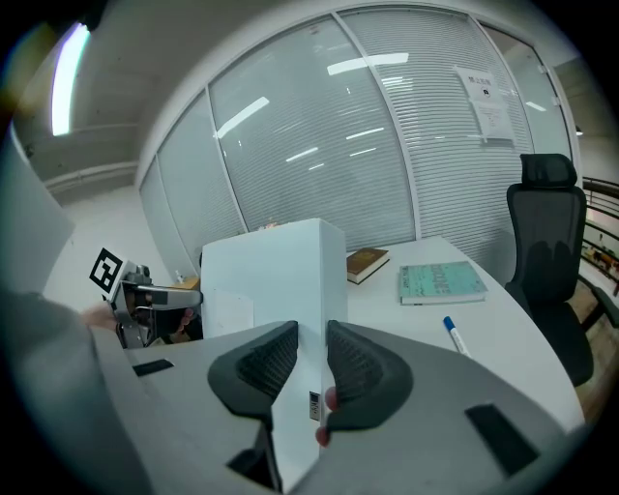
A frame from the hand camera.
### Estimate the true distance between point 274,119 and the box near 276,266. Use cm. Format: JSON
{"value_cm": 103.1}

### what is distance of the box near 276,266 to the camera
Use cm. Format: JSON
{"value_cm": 11.9}

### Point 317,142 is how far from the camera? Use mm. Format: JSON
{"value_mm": 720}

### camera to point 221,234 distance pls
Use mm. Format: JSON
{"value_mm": 1164}

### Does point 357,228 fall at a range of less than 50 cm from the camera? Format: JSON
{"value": false}

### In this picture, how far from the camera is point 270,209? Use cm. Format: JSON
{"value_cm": 95.3}

